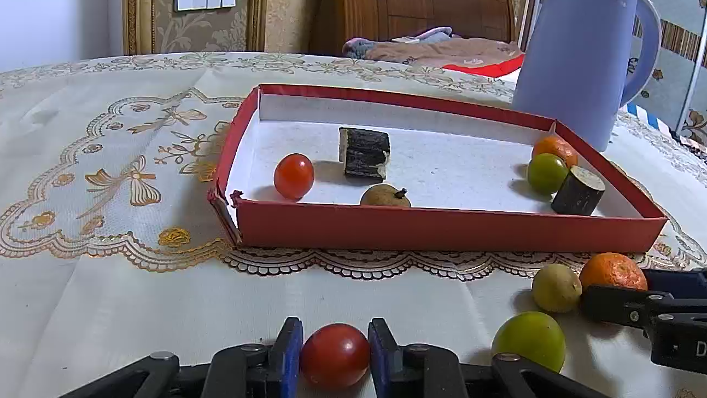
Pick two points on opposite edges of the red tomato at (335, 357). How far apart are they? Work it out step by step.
Real size ~ 2.3 cm
Edge pixels: (335, 323), (335, 390)
Apparent size = 390 - 323 = 67 px
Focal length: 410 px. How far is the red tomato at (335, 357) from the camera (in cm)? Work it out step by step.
Depth = focal length * real size / apparent size = 410 * 2.3 / 67 = 14.1 cm
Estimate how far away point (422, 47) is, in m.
1.280
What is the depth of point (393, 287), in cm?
20.8
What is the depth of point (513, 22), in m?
2.331
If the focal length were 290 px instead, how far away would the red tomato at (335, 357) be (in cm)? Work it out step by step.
Depth = focal length * real size / apparent size = 290 * 2.3 / 67 = 10.0 cm
